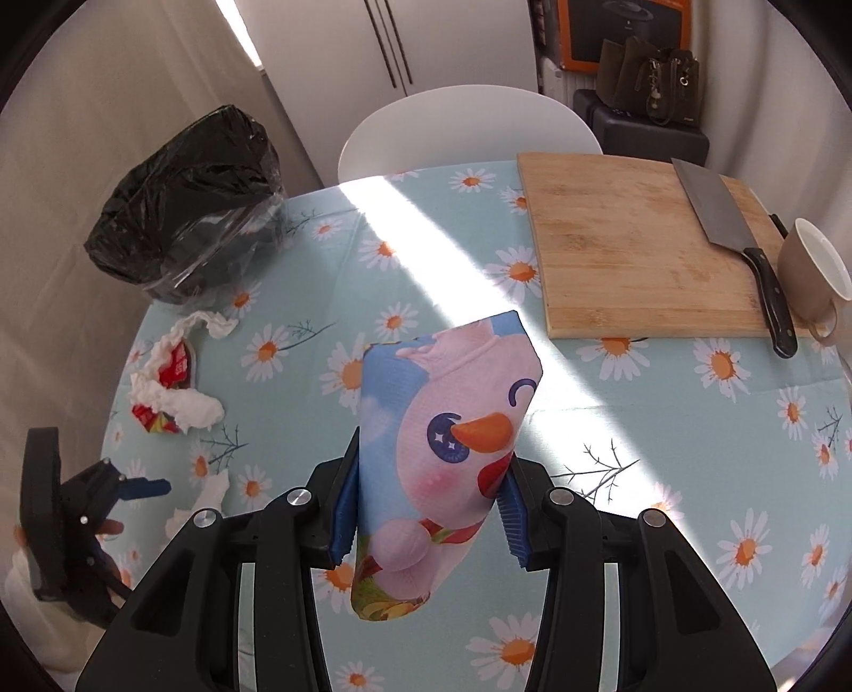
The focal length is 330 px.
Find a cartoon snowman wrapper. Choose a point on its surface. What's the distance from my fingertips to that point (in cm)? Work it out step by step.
Where the fingertips would meet: at (427, 444), depth ≈ 12.9 cm
Cartoon snowman wrapper: at (448, 437), depth ≈ 8.9 cm
Ahead = object depth - fingertip depth = 8.9 - 12.9 = -4.0 cm
Right of the fingertips ≈ 0.5 cm
Down from the fingertips ≈ -1.3 cm
Total distance = sqrt(ahead^2 + right^2 + down^2) = sqrt((-4.0)^2 + 0.5^2 + (-1.3)^2) = 4.2 cm
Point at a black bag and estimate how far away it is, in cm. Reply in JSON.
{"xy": [192, 235], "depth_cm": 24.0}
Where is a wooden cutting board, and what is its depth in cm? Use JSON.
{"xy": [639, 250], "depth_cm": 23.1}
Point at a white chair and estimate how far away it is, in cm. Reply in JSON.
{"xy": [469, 133], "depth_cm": 38.7}
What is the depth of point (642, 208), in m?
0.251
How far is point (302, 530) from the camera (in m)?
0.069
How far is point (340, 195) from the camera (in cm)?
38.8
